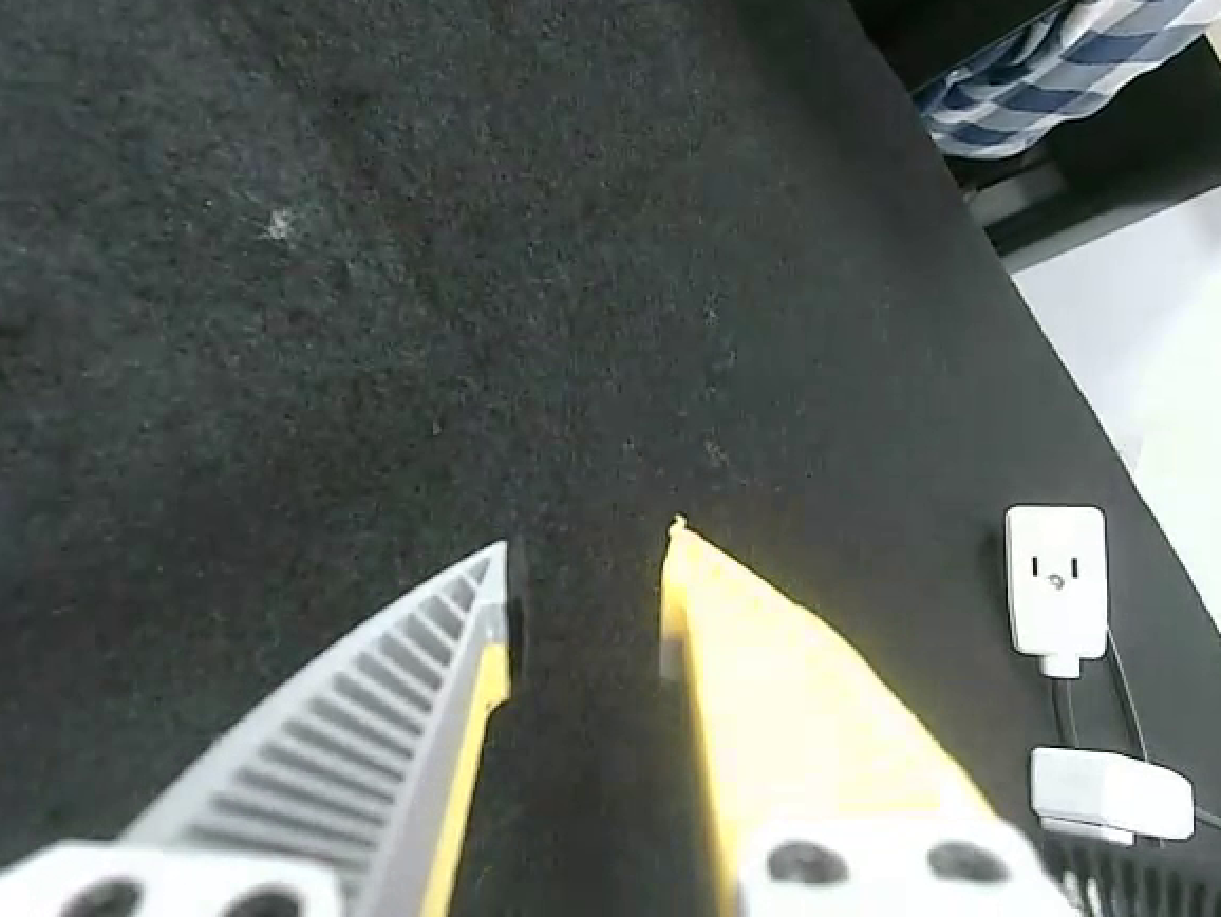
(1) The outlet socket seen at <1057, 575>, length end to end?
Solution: 56mm
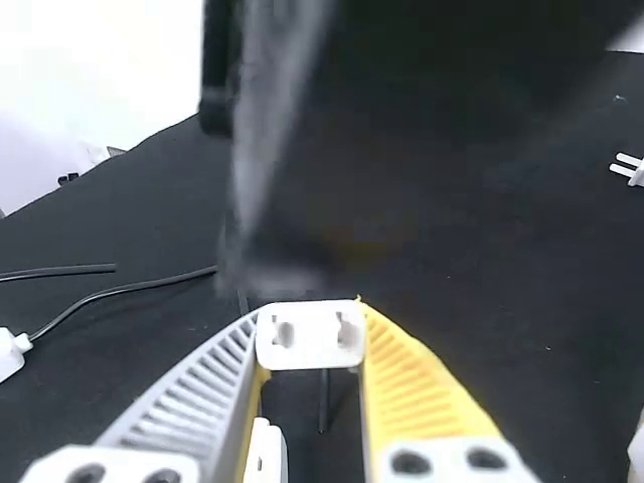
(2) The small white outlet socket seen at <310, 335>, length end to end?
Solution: 26mm
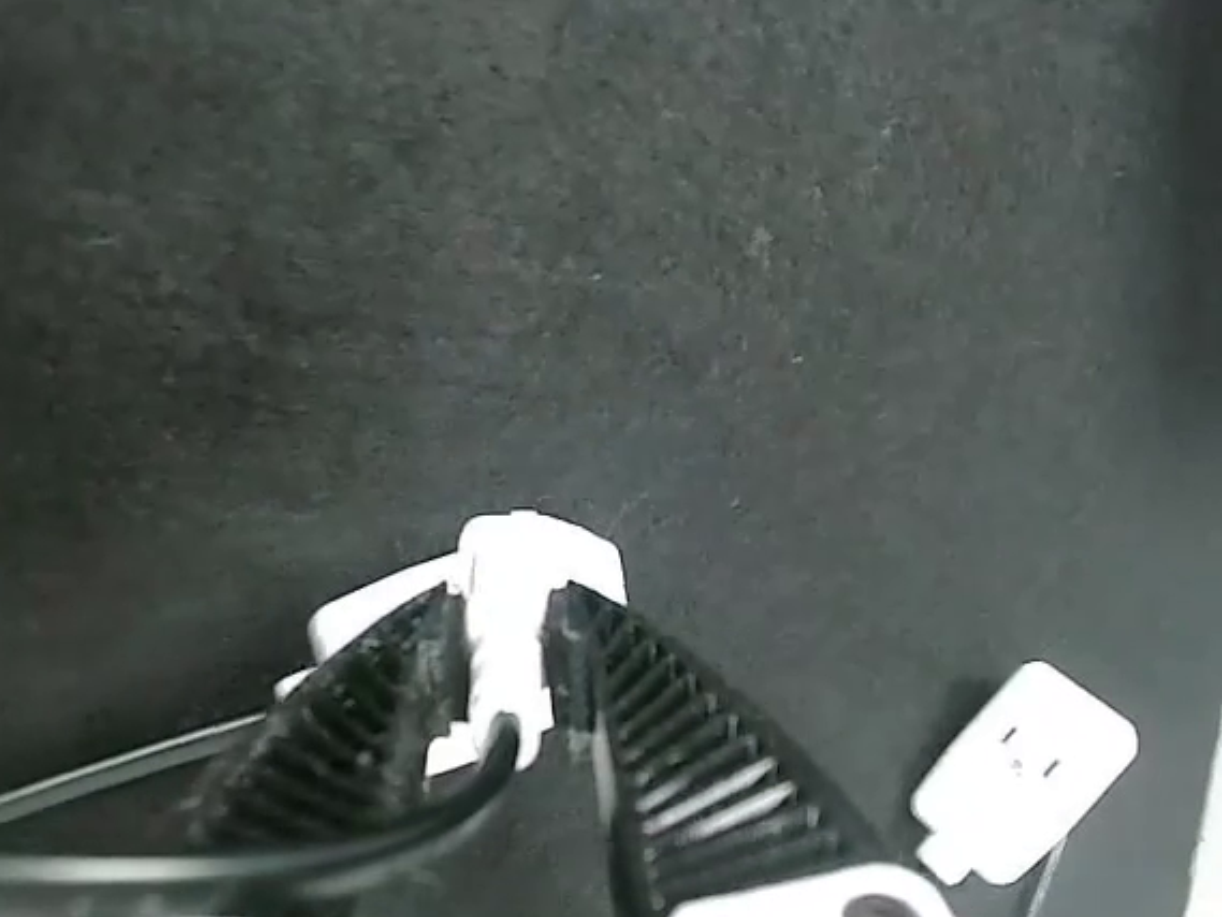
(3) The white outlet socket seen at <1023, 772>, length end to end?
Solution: 58mm
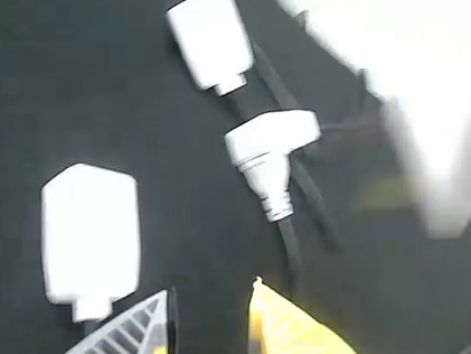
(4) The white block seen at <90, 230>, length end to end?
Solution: 57mm
